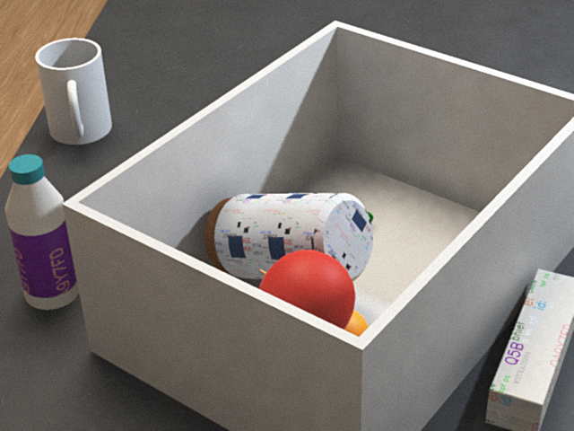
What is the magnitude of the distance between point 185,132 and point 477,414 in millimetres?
362

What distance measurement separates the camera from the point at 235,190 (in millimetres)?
1080

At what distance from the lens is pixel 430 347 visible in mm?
852

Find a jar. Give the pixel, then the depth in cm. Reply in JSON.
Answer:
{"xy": [285, 229], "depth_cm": 95.7}

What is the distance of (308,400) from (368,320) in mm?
210

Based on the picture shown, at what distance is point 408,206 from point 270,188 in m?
0.151

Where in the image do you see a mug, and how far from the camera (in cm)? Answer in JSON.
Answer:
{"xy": [74, 91], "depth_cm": 120.5}

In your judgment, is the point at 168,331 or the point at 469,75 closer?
the point at 168,331

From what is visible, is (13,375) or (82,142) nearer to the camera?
(13,375)

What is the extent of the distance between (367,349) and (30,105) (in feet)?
7.575

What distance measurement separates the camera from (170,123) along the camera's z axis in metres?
1.304

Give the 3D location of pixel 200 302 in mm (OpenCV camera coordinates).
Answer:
(-68, 68, 836)

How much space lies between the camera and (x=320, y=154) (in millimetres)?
1198

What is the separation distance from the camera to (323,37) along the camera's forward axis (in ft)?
3.658

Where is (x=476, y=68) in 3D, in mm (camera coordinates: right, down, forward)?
(187, -145, 1050)

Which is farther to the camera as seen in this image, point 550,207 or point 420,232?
point 420,232

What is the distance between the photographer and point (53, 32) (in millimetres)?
3232

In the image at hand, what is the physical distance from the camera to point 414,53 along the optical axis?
3.560 ft

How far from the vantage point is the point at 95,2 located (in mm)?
3393
